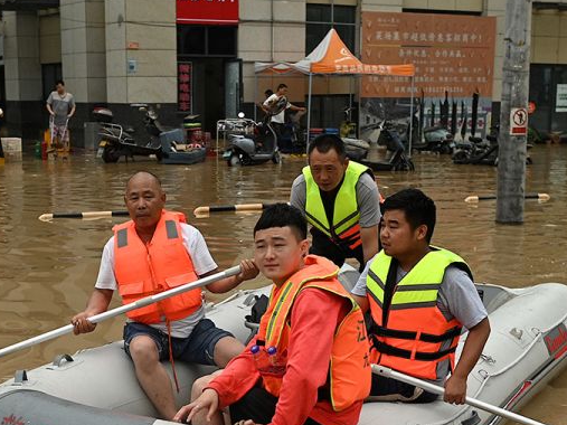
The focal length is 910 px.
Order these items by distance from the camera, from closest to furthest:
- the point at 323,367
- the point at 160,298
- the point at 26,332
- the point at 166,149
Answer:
the point at 323,367 → the point at 160,298 → the point at 26,332 → the point at 166,149

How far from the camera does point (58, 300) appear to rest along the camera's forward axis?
23.8ft

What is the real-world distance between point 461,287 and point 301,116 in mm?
16496

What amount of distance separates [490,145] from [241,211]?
775 centimetres

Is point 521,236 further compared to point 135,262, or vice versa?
point 521,236

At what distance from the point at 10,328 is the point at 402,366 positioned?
11.0 feet

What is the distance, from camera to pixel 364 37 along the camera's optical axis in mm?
20599

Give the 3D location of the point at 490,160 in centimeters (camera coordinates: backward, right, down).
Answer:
(-1753, 404, -102)

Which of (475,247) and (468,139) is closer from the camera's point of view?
(475,247)

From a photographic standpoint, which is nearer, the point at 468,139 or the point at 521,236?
the point at 521,236

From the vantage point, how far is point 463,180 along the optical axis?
1512 centimetres

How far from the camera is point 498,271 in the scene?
8.26 m

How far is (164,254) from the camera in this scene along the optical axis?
455cm

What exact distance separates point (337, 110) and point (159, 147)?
502 centimetres

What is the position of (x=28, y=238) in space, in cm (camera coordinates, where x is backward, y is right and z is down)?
(-966, -255, 27)

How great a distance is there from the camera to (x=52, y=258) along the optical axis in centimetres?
871

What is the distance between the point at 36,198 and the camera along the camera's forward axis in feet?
41.5

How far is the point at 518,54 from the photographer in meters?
9.72

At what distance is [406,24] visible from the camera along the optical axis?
2095cm

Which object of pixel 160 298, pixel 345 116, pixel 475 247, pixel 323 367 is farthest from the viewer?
pixel 345 116

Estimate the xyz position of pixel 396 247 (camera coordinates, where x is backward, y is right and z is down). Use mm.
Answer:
(-3877, 484, 151)

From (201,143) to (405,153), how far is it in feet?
14.3

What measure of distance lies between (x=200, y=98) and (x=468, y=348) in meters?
17.5
